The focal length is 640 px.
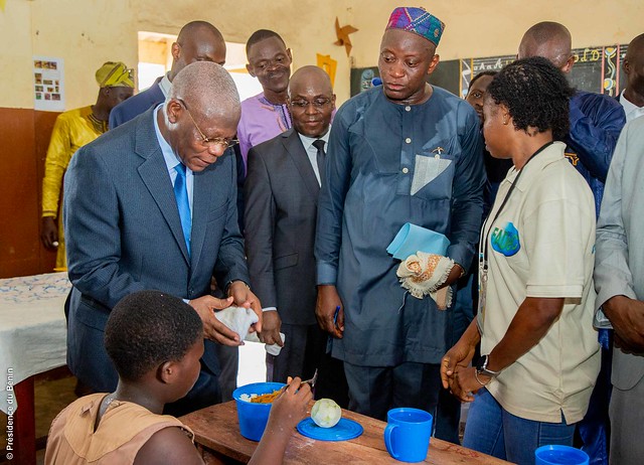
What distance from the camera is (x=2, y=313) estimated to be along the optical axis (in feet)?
10.7

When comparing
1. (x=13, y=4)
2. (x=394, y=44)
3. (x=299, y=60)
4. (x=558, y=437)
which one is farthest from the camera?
(x=299, y=60)

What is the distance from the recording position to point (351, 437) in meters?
1.89

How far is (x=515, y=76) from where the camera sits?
202 centimetres

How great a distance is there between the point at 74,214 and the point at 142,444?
3.09 ft

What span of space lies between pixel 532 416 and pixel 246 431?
0.87 metres

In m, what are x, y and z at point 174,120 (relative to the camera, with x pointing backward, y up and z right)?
(-2.13, 0.37, -0.49)

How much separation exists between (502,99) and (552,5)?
445cm

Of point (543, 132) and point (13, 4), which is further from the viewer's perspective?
point (13, 4)

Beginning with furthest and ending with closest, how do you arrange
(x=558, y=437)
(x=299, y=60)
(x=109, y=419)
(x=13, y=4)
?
(x=299, y=60) > (x=13, y=4) > (x=558, y=437) > (x=109, y=419)

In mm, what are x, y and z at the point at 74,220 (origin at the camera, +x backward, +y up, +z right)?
(-2100, 38, -810)

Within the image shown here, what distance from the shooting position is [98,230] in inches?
82.0

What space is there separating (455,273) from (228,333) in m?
1.01

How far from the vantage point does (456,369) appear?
223cm

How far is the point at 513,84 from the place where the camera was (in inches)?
79.1

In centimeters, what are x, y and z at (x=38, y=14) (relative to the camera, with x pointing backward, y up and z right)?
(-531, 181, -235)

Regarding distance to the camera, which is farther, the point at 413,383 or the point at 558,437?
the point at 413,383

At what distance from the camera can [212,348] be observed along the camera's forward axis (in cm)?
246

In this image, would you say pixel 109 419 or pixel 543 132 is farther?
pixel 543 132

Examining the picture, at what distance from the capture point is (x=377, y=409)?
2705 mm

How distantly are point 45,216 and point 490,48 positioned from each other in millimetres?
4424

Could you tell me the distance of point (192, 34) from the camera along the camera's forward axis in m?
3.69

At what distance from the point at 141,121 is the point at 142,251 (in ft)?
1.50
